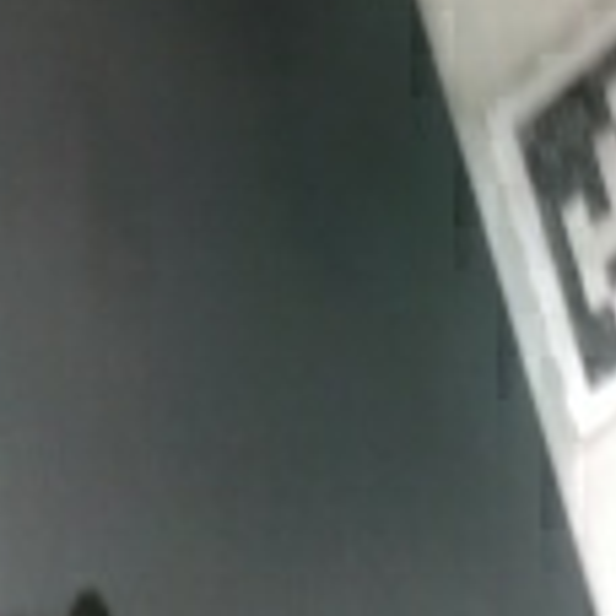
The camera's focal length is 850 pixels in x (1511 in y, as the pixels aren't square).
### How far back from the lens is point (8, 240) in mm? Roughly is fine. Don't use digits.
One hundred thirty-eight millimetres

### In this picture, how far from the camera is point (51, 218) in mm? Roughly is fine. Don't use digits.
One hundred thirty-six millimetres

### Calculate the distance from point (51, 218) to point (607, 402). [mm] Roughly is fine. Don't use digits.
Eighty-six millimetres

### Measure the straight-line distance from point (8, 240) to point (472, 548). [mm] Roughly is fine. Don't use digits.
Seventy-seven millimetres

### How much farther from the camera is point (451, 543) than point (607, 402) in mm? Roughly is fine. Don't use digits.
Forty-five millimetres

### How far back from the lens is point (472, 548) in mm? Roughly is fine. Don't use digits.
One hundred thirty-three millimetres

### How far apart, point to point, are point (154, 494) and point (99, 440) in mm? Roughly is fine. Don't use digits.
Ten millimetres

### point (99, 440) further than 200 millimetres from cam
Reply YES or NO.
NO

